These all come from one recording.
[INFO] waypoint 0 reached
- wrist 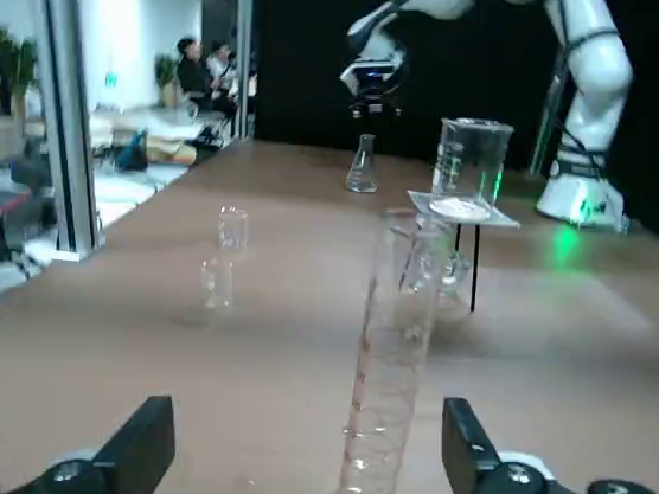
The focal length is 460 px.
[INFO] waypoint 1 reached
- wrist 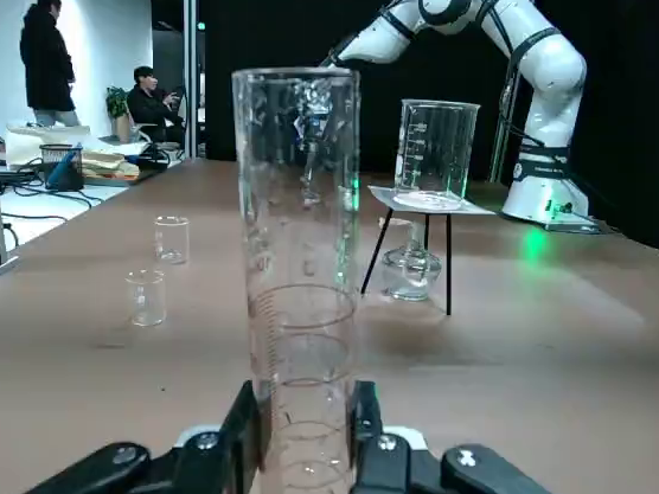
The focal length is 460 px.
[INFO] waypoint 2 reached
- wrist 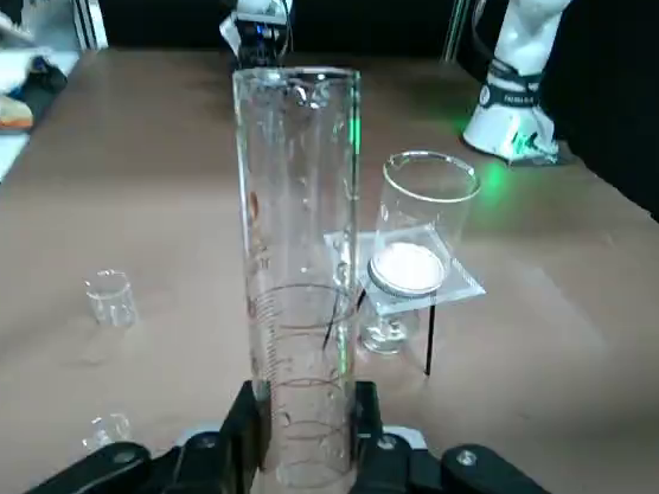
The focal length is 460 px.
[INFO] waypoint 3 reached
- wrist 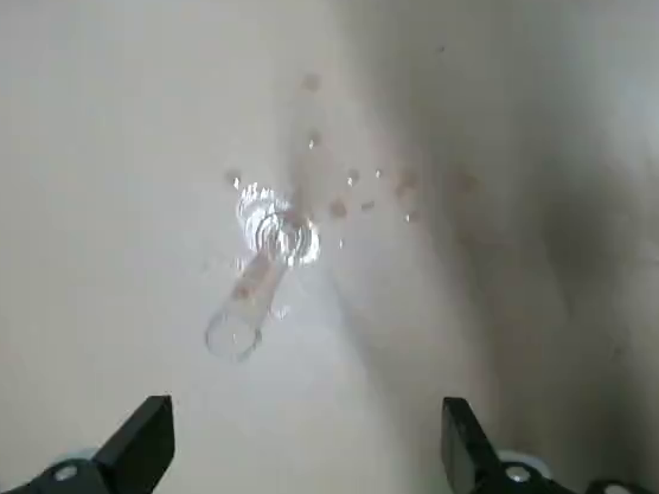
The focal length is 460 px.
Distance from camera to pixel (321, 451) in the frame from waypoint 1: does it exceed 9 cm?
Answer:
Yep
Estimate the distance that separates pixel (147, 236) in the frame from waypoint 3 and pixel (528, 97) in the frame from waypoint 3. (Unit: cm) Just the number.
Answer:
42.3
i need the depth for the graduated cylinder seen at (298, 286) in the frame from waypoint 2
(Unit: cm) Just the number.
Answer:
12.0
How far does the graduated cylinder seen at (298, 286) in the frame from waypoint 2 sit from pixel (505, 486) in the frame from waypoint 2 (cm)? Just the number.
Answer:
6.5
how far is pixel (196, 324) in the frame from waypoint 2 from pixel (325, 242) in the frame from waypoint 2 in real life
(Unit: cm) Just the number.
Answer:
50.7
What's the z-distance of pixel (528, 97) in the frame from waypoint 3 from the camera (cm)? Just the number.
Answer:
45.5
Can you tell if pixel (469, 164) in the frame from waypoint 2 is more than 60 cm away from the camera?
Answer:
Yep
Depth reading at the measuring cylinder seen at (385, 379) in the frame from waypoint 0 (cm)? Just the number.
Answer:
20.8
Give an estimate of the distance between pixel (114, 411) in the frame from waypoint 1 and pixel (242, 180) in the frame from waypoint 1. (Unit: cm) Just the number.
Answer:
30.4
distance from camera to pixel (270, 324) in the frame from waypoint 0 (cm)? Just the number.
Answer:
55.2
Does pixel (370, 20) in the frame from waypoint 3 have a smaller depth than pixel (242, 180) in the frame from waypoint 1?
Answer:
Nope
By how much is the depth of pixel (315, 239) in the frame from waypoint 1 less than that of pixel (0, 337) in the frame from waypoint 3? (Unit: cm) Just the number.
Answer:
43.1
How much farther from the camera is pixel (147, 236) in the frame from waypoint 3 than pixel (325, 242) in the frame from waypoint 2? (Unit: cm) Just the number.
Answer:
38.9
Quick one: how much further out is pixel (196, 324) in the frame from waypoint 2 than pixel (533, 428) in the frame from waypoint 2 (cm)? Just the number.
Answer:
7.8
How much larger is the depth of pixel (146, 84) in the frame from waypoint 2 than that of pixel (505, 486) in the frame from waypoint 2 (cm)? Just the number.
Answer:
109.9
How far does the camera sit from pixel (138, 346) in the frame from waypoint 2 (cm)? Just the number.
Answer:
55.1
